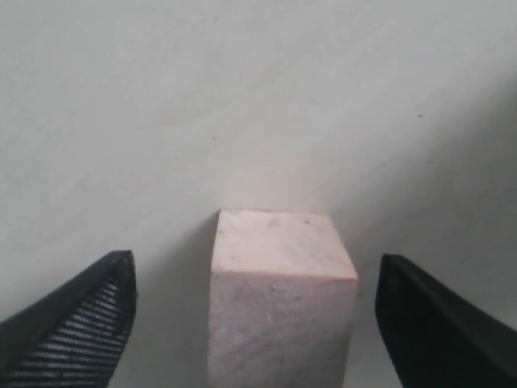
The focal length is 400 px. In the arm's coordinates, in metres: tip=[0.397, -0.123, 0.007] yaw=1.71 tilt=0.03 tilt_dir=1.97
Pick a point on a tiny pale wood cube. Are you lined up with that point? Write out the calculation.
Tiny pale wood cube: at (279, 292)
Where the gripper would land: (262, 282)
Error right in the image ≈ 0.003 m
Error up in the image ≈ 0.010 m (measured parallel to the ground, though from here the point appears below the landing spot)
Image right, in the arm's axes = (cos(yaw), sin(yaw)) = (cos(1.71), sin(1.71)) = (-0.139, 0.990)
Image up, in the arm's axes = (-sin(yaw), cos(yaw)) = (-0.990, -0.139)
Move = error right × image right + error up × image up = 0.003 × (-0.139, 0.990) + 0.010 × (-0.990, -0.139) = (-0.010, 0.002) m
New position = tip + move = (0.397, -0.123) + (-0.010, 0.002) = (0.387, -0.121) m
Length of the move = √((-0.010)² + 0.002²) = 0.010 m
Lined up (within 0.02 m)? 0.010 < 0.02, so yes
